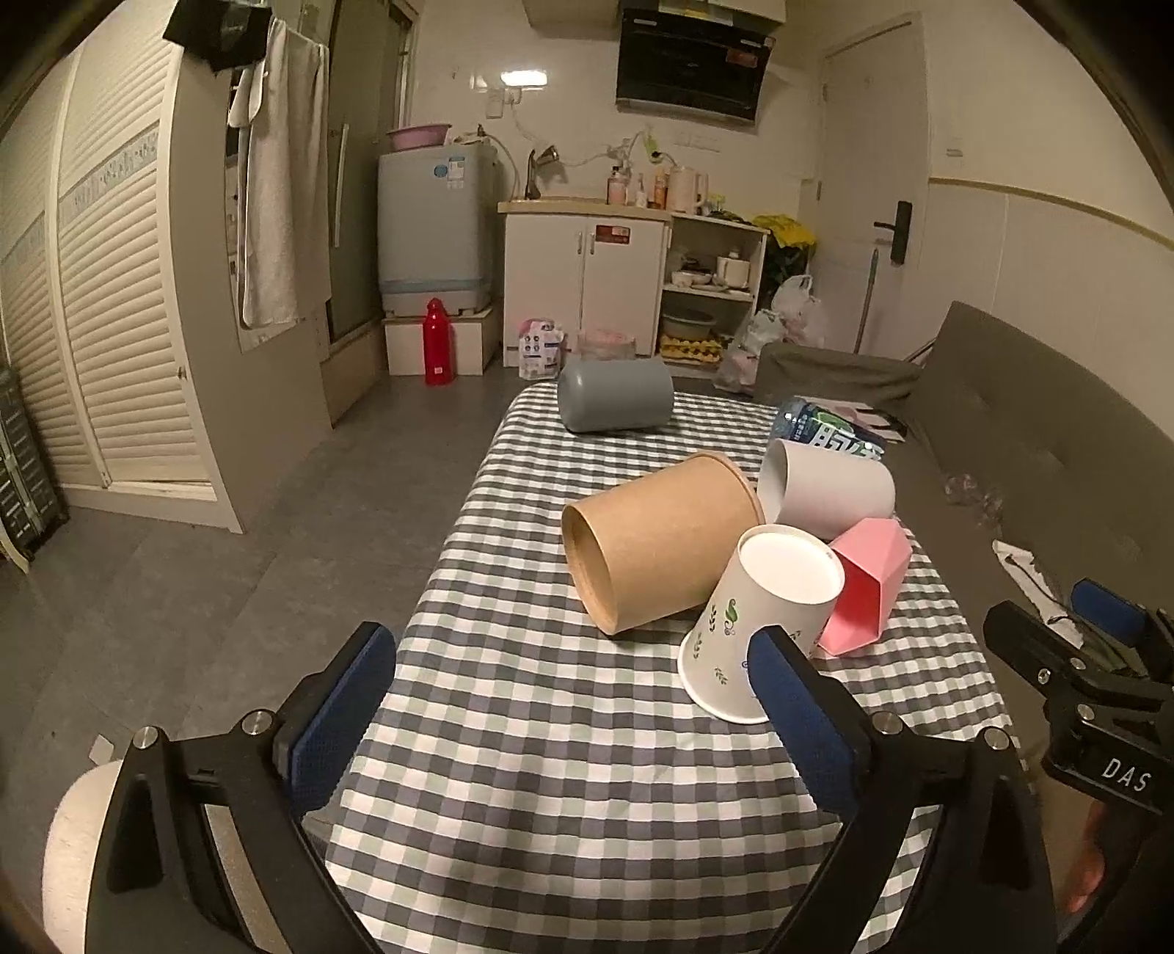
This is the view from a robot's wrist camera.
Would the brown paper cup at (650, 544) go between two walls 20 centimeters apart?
yes
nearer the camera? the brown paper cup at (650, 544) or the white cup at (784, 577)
white cup
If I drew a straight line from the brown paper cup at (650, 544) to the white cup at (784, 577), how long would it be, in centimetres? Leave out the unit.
6.3
